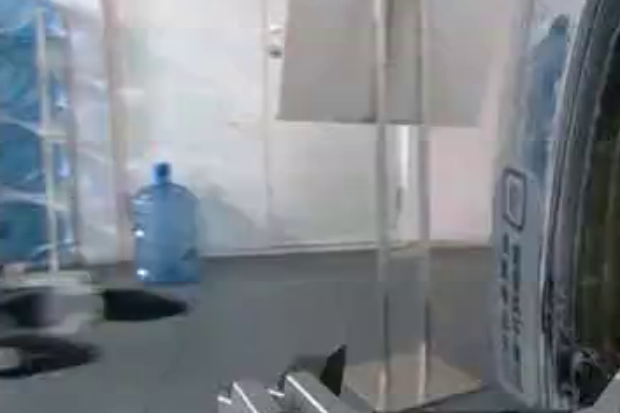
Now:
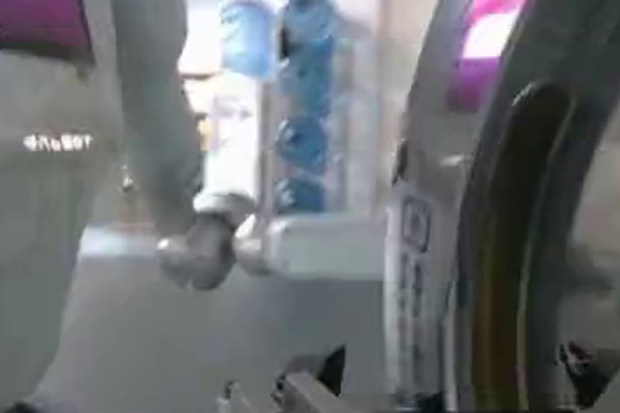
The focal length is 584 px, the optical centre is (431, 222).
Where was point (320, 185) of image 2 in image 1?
[38, 207]
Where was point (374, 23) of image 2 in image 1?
[95, 7]
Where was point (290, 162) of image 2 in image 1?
out of view
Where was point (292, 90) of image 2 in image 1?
out of view
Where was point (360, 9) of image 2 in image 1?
out of view
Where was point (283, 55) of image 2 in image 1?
out of view
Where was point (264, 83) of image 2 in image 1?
out of view
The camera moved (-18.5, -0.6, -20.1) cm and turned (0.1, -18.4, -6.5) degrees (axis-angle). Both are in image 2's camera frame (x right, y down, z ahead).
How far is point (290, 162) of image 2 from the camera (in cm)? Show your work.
In image 1: out of view, so can't triangulate
Depth ≈ 271.6 cm
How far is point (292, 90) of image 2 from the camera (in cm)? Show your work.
In image 1: out of view, so can't triangulate
Depth ≈ 269.7 cm
